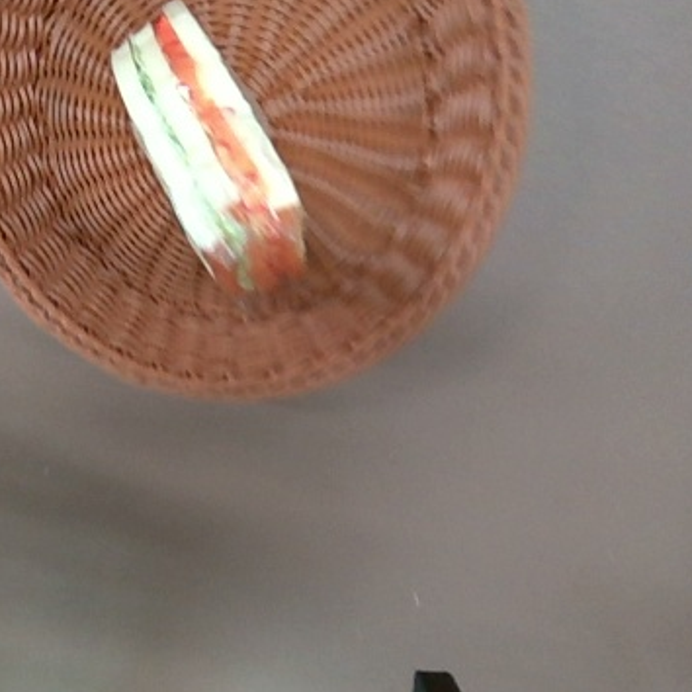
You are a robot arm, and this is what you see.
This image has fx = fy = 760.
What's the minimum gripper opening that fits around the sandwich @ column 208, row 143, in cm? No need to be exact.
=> I'd put it at 5 cm.
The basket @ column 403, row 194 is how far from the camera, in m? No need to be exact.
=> 0.42 m from the camera.
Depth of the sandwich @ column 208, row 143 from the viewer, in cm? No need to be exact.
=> Maybe 33 cm.
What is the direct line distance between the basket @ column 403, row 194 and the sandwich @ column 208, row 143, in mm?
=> Roughly 133 mm.
